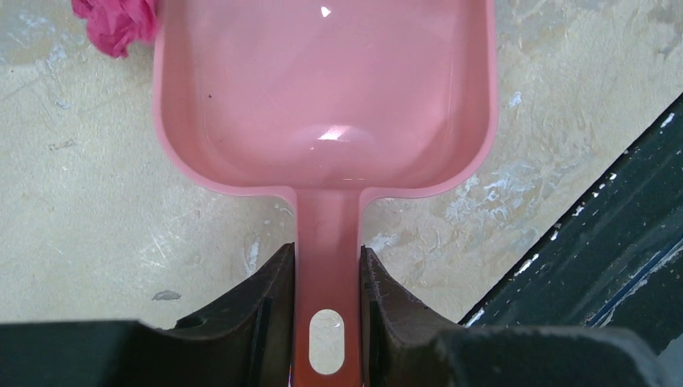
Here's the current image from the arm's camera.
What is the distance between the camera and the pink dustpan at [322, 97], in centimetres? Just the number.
17.0
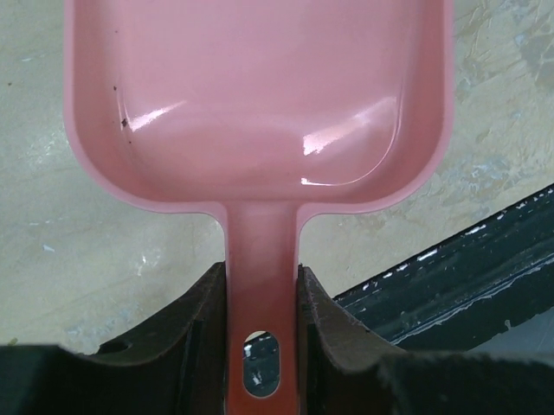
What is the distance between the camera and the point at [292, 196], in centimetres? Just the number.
15.8
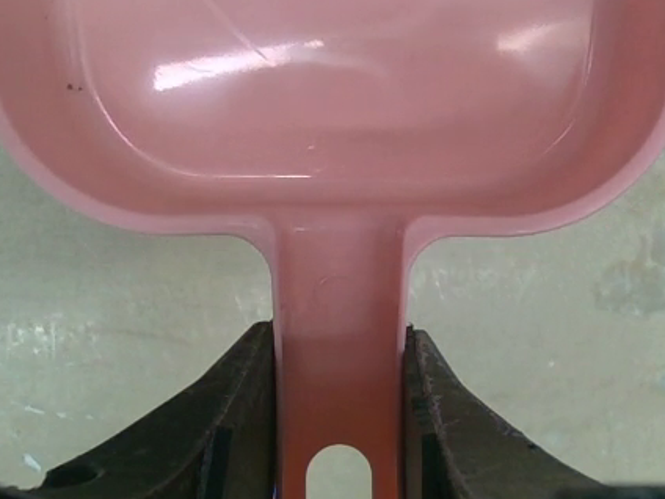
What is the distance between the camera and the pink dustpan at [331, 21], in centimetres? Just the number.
15.5
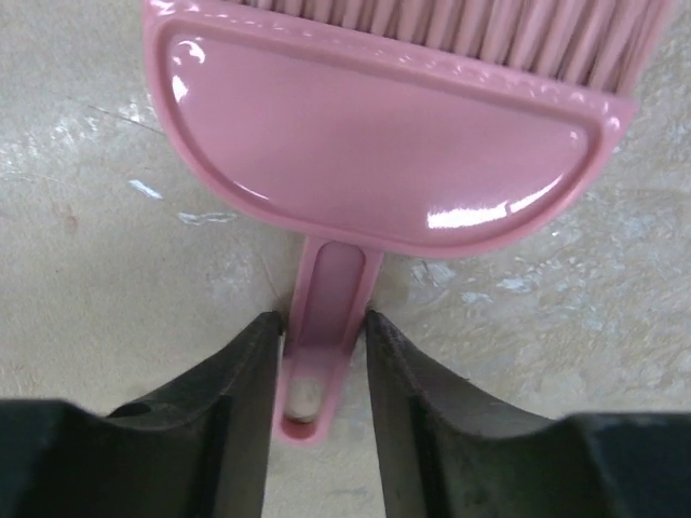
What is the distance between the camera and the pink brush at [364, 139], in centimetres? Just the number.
11.0
